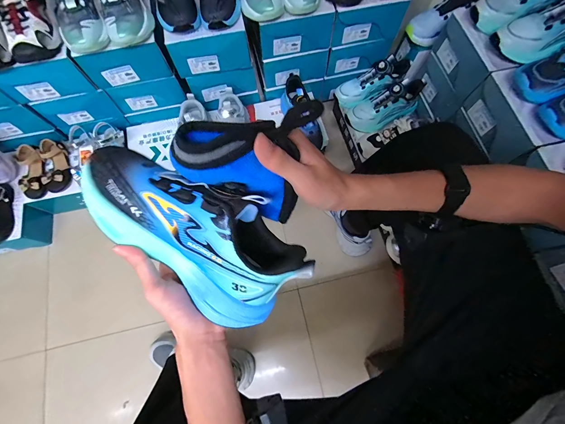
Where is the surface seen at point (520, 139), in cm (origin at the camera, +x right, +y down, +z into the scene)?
(54.3, -16.5, 61.0)

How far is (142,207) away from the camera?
0.259m

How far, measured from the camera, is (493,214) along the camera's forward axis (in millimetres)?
325

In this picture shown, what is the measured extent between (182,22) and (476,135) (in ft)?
2.638

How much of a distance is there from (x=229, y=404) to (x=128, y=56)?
82.0cm

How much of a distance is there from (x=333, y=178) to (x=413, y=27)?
2.786 ft

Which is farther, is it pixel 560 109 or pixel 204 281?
pixel 560 109

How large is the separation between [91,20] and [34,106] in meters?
0.329

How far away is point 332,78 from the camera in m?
0.950

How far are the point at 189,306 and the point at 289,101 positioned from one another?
2.435 feet

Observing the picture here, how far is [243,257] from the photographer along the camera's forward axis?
251 mm

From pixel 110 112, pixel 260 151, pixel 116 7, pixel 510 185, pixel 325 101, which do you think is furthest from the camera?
pixel 325 101

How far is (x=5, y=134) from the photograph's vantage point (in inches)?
32.99

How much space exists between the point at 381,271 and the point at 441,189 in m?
0.663

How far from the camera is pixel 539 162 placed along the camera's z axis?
1.828 ft

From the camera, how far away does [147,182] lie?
0.260 metres

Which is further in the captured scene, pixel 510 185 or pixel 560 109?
pixel 560 109

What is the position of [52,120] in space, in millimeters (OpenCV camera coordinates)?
(-721, -286, 834)

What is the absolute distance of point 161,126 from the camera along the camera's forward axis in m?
0.935

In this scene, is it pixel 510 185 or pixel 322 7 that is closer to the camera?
pixel 510 185

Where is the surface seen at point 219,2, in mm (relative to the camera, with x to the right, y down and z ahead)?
(-153, -506, 646)

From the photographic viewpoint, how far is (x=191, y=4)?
66.3 centimetres

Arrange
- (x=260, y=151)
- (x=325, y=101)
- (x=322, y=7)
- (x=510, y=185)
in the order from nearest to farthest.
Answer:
1. (x=260, y=151)
2. (x=510, y=185)
3. (x=322, y=7)
4. (x=325, y=101)
